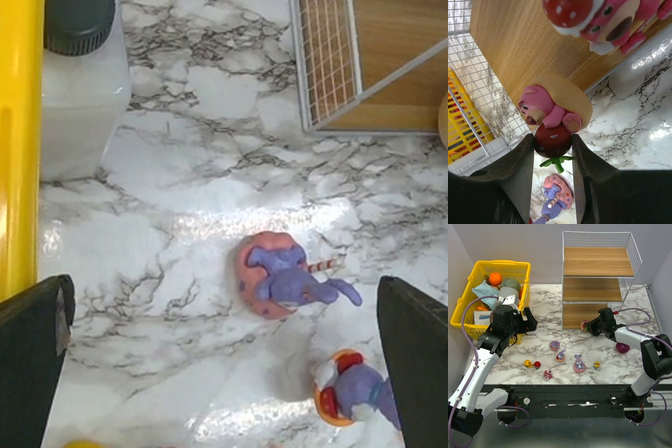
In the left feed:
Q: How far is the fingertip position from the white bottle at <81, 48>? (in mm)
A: ~124 mm
